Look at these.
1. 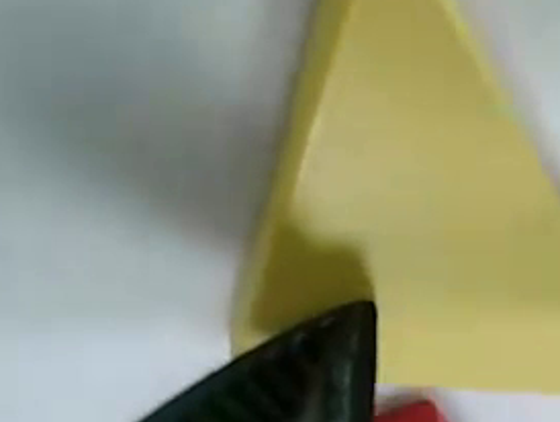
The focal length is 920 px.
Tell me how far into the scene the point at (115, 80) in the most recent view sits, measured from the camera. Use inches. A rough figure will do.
4
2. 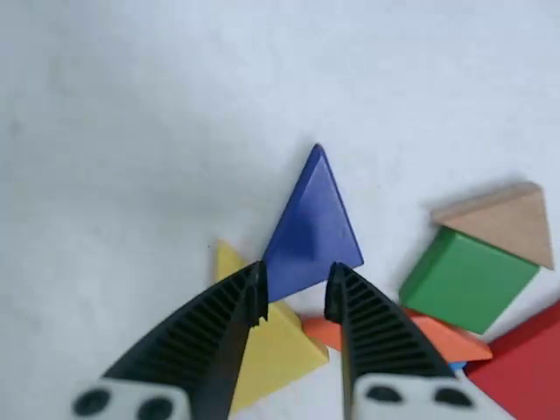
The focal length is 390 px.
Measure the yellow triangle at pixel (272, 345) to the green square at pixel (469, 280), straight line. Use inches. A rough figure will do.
3
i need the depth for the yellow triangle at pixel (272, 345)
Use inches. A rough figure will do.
7
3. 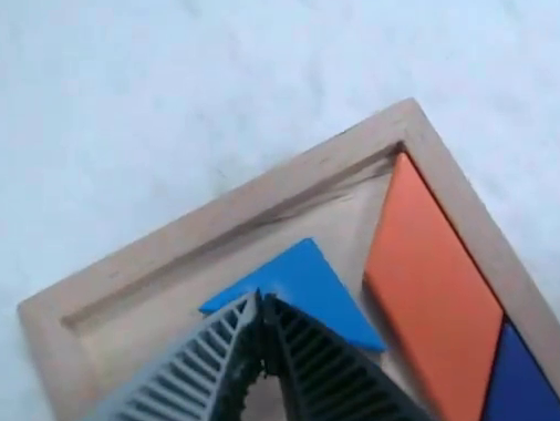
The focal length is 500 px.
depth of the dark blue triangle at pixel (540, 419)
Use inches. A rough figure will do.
5
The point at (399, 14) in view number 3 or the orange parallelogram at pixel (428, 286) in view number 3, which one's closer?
orange parallelogram at pixel (428, 286) in view number 3
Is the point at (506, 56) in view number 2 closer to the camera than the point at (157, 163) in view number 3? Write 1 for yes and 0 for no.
1
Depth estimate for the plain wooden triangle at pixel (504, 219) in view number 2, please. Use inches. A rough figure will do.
5
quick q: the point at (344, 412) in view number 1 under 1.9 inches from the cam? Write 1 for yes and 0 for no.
0
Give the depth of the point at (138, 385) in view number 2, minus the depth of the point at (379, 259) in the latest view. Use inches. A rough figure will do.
-2
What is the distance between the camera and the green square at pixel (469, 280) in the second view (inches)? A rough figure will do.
6
